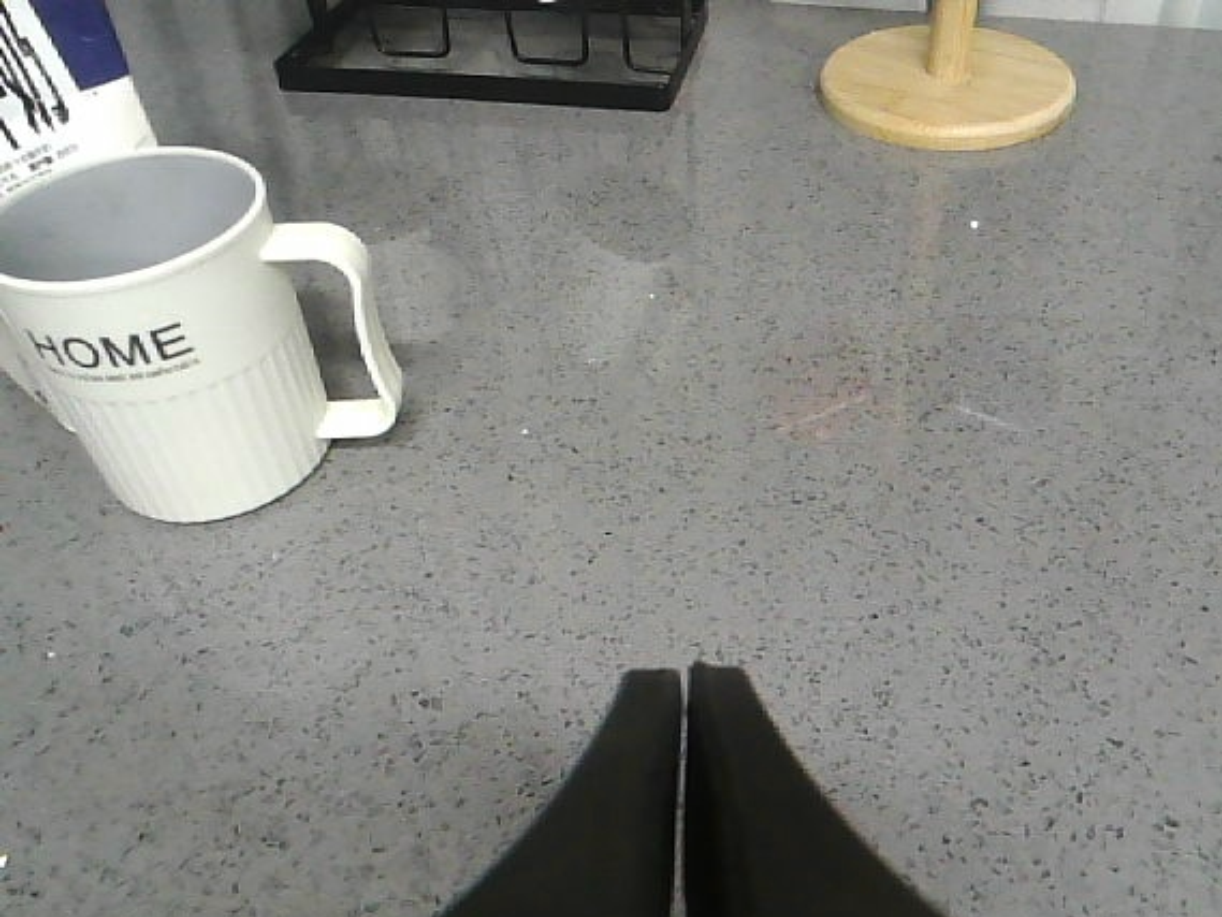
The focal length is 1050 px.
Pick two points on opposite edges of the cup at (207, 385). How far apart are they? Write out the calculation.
True span ≈ 12.1 cm
Endpoints: (141, 151), (244, 515)
Span in the image = √((244 − 141)² + (515 − 151)²) = 378 px
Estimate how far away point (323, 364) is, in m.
0.421
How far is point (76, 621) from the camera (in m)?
0.328
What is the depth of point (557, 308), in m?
0.445
